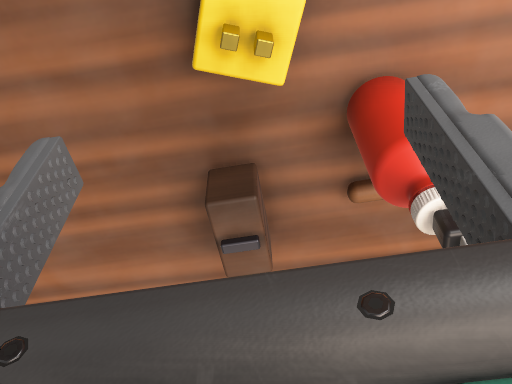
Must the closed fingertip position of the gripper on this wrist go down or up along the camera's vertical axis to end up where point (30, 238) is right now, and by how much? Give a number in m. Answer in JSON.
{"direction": "down", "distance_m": 0.032}

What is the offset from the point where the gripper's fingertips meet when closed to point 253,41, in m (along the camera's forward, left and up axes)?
(0.125, -0.006, 0.072)

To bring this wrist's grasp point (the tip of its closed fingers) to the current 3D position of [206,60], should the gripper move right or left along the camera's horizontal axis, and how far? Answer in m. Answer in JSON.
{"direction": "left", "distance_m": 0.023}

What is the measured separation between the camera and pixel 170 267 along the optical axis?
1.438 ft

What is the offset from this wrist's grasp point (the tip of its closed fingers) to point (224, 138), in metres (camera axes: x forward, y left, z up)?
(0.205, 0.017, 0.022)

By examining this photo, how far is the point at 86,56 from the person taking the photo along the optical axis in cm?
31.5

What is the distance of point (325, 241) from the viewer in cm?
42.3

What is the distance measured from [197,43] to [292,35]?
5.8cm

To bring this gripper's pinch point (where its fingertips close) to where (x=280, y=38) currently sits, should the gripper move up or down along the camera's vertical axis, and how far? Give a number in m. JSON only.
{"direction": "up", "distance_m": 0.073}

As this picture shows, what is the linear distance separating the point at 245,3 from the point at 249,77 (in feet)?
0.147

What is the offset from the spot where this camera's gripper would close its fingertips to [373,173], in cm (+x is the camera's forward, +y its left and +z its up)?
(12.1, -7.7, -0.8)

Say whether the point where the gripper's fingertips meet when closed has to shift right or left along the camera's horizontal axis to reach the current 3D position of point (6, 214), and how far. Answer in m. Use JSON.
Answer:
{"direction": "left", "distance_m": 0.056}

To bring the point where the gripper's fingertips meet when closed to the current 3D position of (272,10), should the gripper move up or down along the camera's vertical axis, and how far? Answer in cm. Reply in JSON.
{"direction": "up", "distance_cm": 8.7}

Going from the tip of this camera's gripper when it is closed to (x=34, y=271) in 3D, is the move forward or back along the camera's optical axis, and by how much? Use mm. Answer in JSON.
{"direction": "back", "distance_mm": 27}

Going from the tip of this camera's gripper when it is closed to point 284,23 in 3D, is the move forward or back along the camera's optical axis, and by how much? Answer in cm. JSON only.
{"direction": "forward", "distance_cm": 11.9}

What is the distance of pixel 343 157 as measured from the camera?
36.9 cm

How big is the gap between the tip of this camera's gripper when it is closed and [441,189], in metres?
0.067

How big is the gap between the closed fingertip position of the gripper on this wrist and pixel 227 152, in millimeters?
213

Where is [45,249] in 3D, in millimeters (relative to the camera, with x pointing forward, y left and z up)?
(131, 60, -16)

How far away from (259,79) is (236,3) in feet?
0.158
